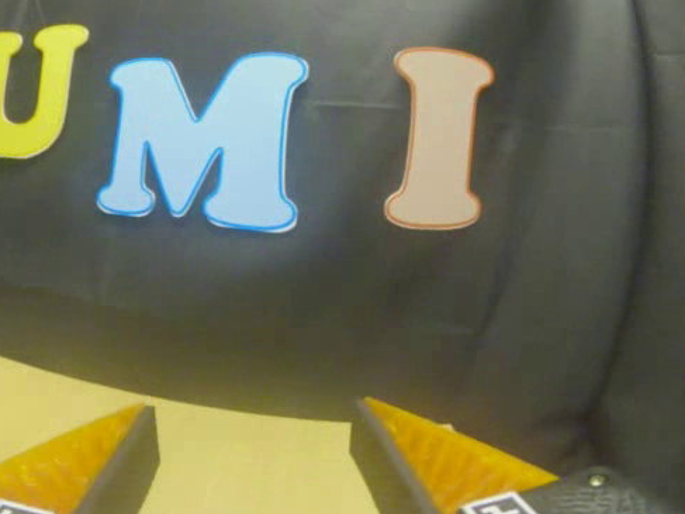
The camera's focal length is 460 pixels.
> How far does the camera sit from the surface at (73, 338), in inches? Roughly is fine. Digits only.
29
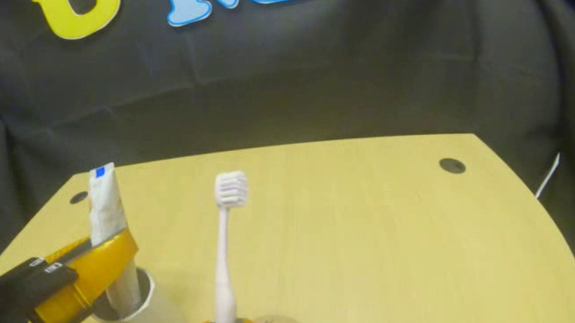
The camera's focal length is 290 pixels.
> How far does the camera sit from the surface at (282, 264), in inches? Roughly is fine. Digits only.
13
